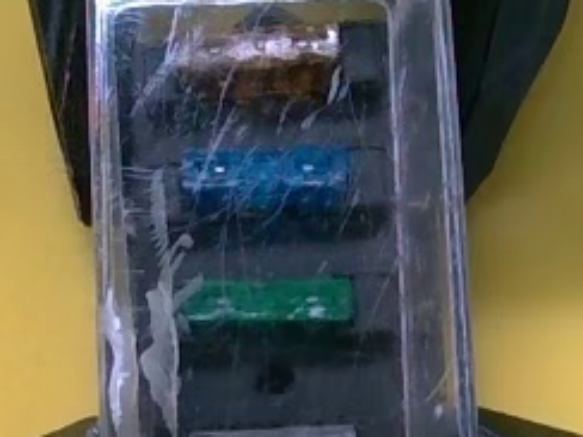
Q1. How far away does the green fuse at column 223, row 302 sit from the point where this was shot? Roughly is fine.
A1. 0.09 m

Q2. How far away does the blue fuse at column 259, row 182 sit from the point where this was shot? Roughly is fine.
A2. 0.10 m

